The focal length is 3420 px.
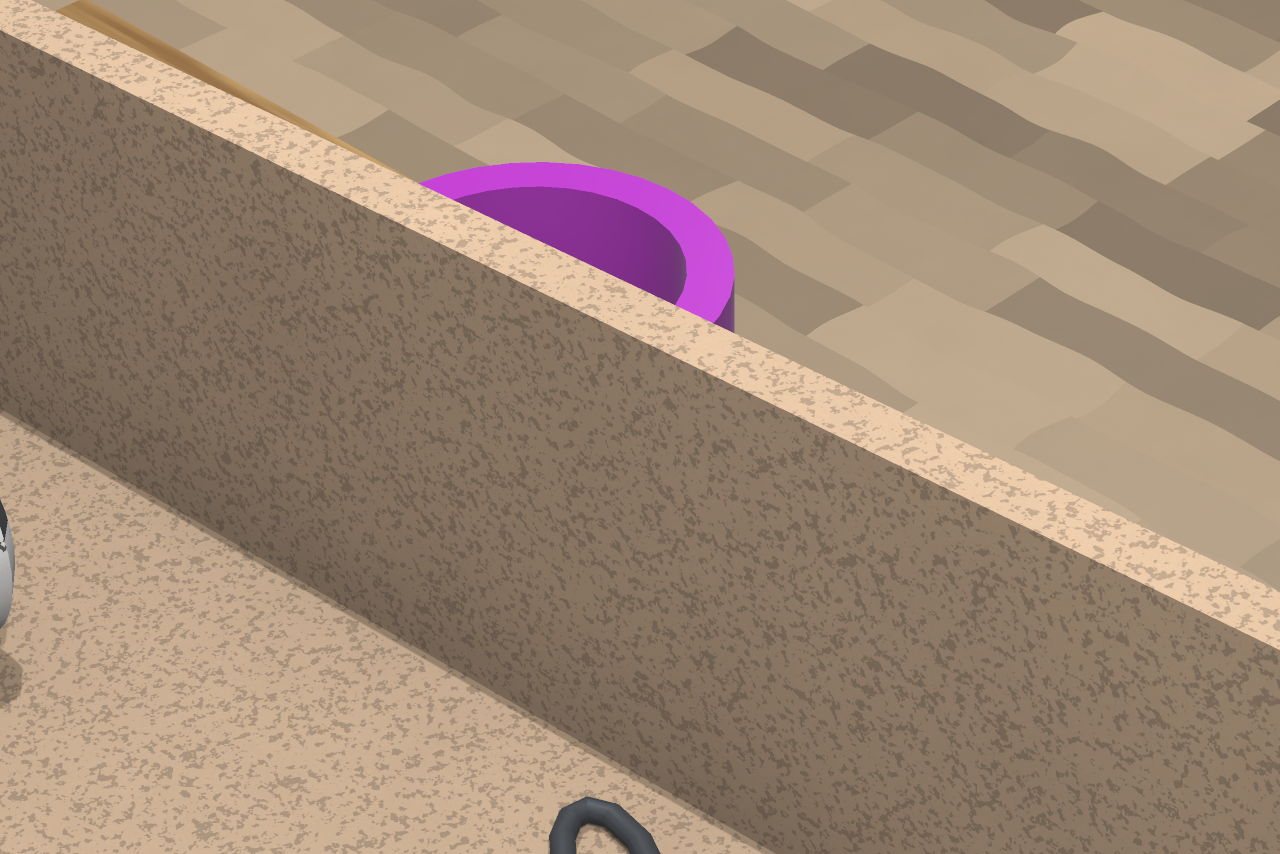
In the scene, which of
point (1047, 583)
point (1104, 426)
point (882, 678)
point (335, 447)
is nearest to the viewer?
point (1047, 583)

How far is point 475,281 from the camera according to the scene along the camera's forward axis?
0.70m

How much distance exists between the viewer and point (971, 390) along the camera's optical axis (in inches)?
74.23

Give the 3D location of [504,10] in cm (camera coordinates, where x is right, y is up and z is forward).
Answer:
(-8.8, 27.1, 223.0)

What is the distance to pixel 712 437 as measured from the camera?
0.67m

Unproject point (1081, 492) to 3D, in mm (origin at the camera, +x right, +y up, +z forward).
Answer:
(233, -35, 1811)

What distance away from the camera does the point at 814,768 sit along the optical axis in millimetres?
701

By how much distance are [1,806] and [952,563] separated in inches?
8.92

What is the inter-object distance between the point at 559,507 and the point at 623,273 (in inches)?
6.02

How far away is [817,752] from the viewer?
698 mm

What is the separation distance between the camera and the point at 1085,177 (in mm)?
2058

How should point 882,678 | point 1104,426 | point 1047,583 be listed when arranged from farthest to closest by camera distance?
point 1104,426 > point 882,678 > point 1047,583

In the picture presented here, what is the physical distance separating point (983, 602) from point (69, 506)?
27.2 centimetres

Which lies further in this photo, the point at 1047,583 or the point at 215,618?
the point at 215,618

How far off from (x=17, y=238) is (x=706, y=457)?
21.7cm

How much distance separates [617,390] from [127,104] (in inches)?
5.65

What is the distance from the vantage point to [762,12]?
2.22 metres

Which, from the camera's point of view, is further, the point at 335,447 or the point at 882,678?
the point at 335,447

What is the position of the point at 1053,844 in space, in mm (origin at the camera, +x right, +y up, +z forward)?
(80, -81, 661)

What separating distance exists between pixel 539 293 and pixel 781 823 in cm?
12.4

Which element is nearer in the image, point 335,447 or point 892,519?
point 892,519

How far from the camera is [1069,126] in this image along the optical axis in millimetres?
2104

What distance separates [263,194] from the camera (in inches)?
28.98
